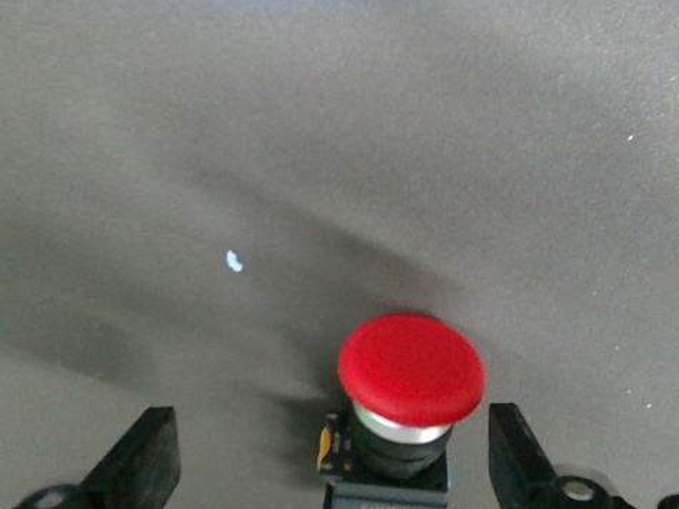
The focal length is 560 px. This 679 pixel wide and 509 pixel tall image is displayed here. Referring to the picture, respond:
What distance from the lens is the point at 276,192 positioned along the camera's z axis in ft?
0.471

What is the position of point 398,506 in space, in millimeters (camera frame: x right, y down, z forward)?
(16, 68, 151)

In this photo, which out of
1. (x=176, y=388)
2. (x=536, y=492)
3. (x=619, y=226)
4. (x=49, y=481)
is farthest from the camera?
(x=49, y=481)

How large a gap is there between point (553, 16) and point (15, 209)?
144 millimetres

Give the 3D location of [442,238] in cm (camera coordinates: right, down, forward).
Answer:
(2.7, -0.4, 14.6)

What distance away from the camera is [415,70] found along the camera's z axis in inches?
5.00

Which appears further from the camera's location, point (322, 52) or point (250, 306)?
point (250, 306)

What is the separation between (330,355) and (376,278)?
30mm

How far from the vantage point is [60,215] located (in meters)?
0.151

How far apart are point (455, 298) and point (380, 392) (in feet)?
0.121

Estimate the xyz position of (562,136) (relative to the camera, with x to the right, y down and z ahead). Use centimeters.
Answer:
(5.4, -2.9, 13.1)

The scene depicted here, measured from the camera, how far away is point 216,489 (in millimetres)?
196

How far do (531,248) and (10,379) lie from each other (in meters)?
0.163

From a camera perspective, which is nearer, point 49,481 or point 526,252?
point 526,252

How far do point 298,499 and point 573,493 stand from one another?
11.6cm

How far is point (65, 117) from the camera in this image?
0.454 feet

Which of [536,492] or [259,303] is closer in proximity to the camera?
[536,492]

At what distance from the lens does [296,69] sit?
0.129m

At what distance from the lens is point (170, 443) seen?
152 mm

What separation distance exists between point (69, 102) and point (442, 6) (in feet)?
0.302

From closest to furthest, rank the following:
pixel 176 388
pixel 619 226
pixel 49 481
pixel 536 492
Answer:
pixel 536 492, pixel 619 226, pixel 176 388, pixel 49 481

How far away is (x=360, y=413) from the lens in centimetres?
14.2

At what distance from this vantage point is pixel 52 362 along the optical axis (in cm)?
17.5
